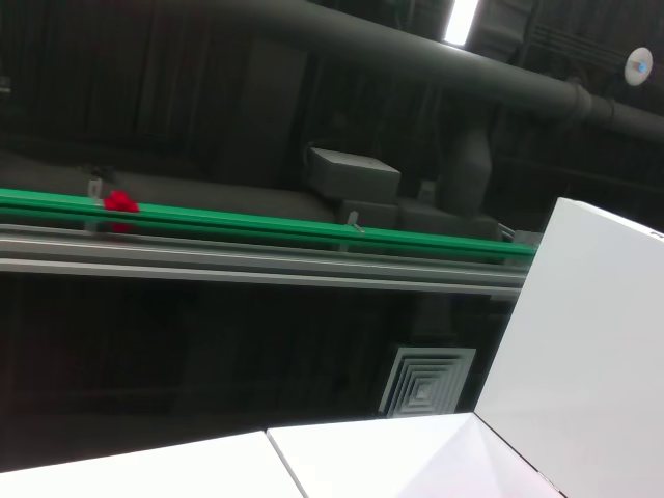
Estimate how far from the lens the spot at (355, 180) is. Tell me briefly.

It's roughly 2.7 m from the lens.

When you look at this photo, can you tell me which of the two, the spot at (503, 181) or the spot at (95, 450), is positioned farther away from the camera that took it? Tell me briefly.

It's the spot at (503, 181).

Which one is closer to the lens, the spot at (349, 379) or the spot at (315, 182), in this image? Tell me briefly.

The spot at (315, 182).

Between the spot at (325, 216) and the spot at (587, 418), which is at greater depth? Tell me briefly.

The spot at (325, 216) is deeper.

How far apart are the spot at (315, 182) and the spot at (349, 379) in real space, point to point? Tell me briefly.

approx 1.1 m

